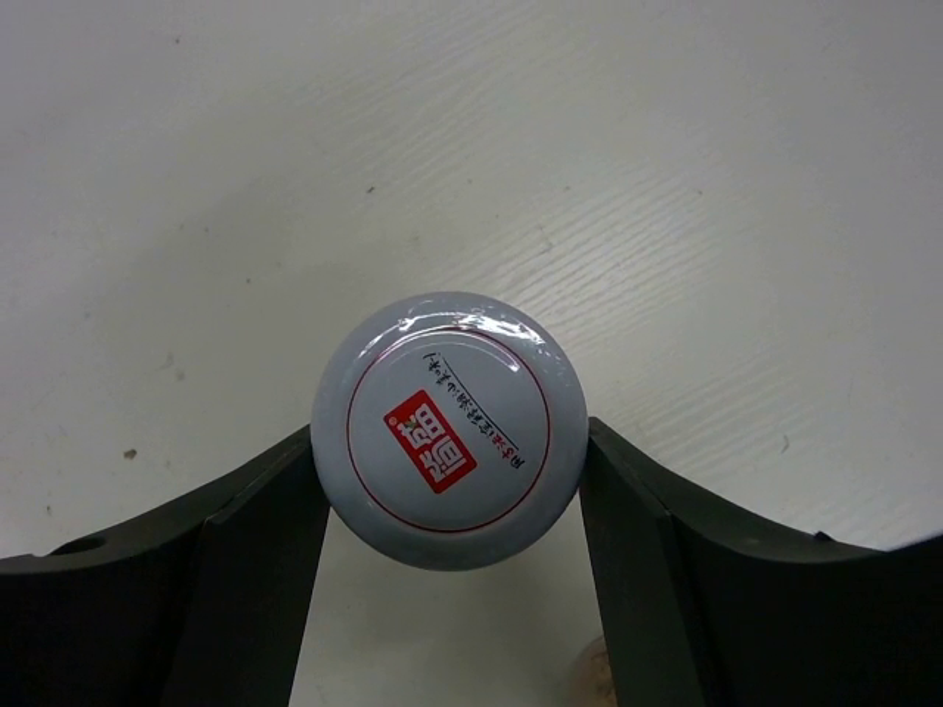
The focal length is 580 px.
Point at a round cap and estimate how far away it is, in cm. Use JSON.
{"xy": [450, 427], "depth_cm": 12.0}
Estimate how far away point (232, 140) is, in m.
0.24
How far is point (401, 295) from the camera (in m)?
0.23
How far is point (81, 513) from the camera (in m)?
0.23
